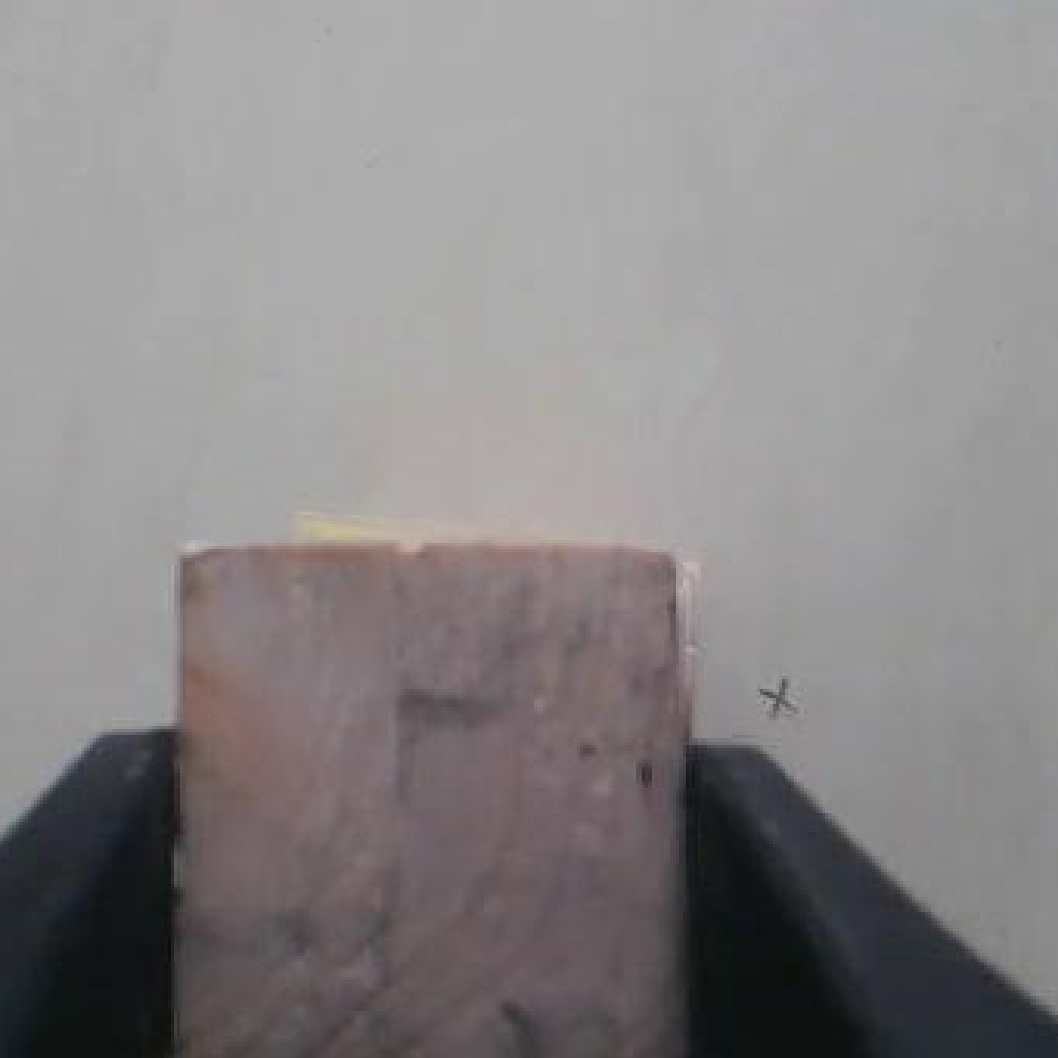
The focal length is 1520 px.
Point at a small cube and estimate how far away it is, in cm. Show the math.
Location: (439, 733)
Edge pixels: (181, 811), (681, 811)
Span in pixels = 681 − 181 = 500 px
Real span ≈ 3.8 cm
Depth = focal length × real span ÷ span in pixels = 1520 × 3.8 ÷ 500 = 11.6 cm
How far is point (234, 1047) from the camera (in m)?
0.07
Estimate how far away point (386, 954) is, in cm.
8.4
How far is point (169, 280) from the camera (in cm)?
38.5
